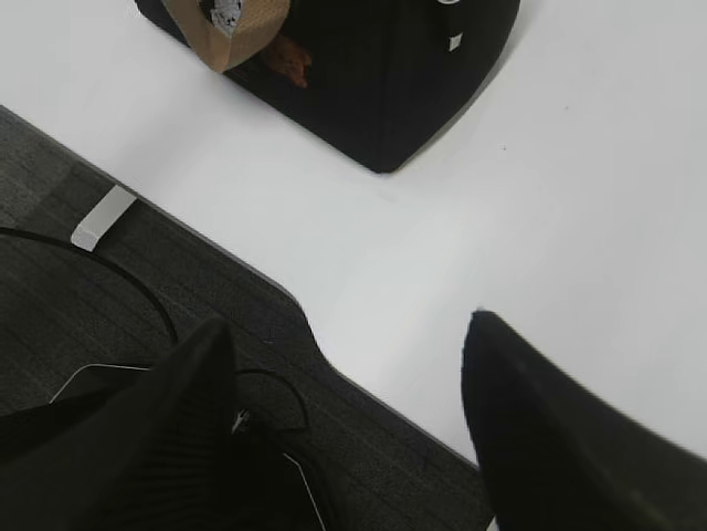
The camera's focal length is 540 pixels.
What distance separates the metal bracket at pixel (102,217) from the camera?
It's about 1217 millimetres away.
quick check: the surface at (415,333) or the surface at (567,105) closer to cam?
The closer one is the surface at (415,333).
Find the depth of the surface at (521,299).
The depth is 329 millimetres.
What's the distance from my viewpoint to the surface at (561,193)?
Close to 354 millimetres.
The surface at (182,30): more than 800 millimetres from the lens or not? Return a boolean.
false
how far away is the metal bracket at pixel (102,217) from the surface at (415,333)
Looks like 1083 millimetres.
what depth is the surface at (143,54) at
Roughly 415 millimetres from the viewpoint.
